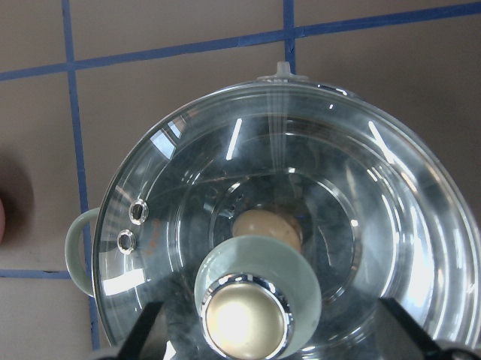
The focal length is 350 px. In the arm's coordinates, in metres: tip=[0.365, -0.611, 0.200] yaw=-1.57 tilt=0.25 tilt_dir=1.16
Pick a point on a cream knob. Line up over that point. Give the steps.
Cream knob: at (245, 322)
Spot straight below the gripper: (268, 308)
Offset right in the image ≈ -0.009 m
Offset up in the image ≈ -0.004 m
Image right, in the arm's axes = (cos(yaw), sin(yaw)) = (cos(-1.57), sin(-1.57)) = (0.001, -1.000)
Image up, in the arm's axes = (-sin(yaw), cos(yaw)) = (1.000, 0.001)
Move = offset right × image right + offset up × image up = -0.009 × (0.001, -1.000) + (-0.004) × (1.000, 0.001) = (-0.004, 0.009) m
Goal = tip + move = (0.365, -0.611) + (-0.004, 0.009) = (0.361, -0.602) m
Distance to move = √((-0.004)² + 0.009²) = 0.010 m
Lined up already (within 0.02 m)? 0.010 < 0.02, so yes
